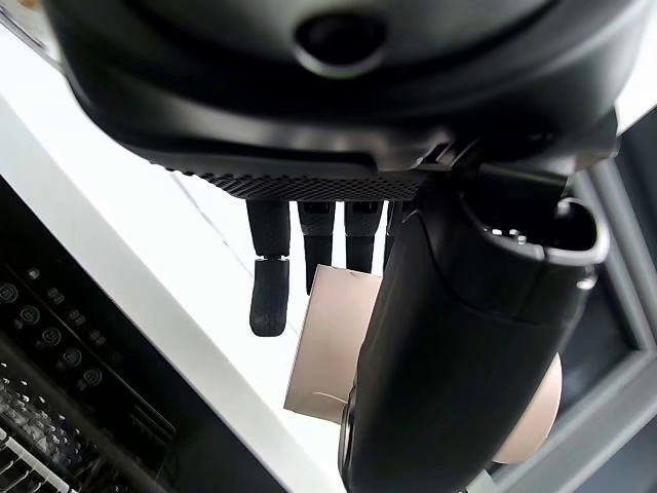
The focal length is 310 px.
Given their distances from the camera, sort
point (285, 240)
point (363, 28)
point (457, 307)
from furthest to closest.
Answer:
point (285, 240) > point (457, 307) > point (363, 28)

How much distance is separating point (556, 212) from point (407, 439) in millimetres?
70

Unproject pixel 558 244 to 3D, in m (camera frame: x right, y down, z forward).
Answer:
(0.045, -0.003, 0.065)

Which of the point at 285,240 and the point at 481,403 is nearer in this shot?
the point at 481,403

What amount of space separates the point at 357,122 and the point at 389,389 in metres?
0.069

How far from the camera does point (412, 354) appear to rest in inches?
3.15

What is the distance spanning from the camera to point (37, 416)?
1.074 ft

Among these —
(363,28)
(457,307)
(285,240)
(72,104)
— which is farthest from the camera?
(72,104)

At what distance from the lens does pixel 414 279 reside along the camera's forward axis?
0.076 meters

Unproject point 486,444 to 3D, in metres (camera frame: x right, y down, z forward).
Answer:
(0.037, 0.049, 0.082)

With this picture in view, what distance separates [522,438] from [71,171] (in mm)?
372

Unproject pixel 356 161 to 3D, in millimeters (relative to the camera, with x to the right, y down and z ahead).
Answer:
(3, -20, 63)

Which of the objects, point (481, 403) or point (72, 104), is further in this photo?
point (72, 104)

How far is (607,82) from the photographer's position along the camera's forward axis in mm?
49

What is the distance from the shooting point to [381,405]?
9.0cm

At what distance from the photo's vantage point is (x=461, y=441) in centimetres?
8.4

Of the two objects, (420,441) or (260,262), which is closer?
(420,441)

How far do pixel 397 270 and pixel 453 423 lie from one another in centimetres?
4.3

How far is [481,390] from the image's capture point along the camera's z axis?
0.076 metres

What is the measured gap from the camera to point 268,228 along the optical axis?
140 mm

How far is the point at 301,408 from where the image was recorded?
0.151 m

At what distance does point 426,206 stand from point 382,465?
77 millimetres
